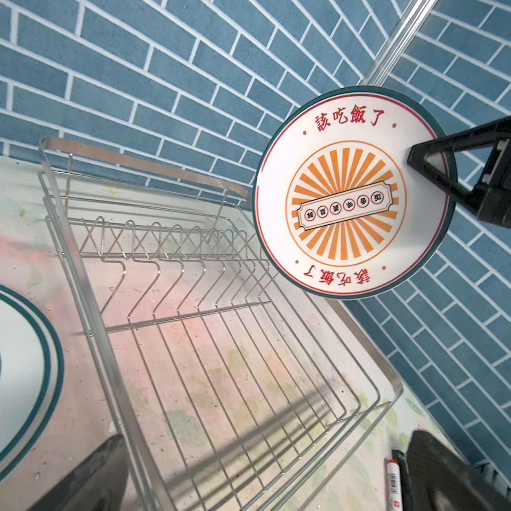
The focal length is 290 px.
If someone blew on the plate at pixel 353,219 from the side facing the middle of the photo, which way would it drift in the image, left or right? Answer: right
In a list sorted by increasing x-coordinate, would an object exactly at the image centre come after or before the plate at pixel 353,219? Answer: before
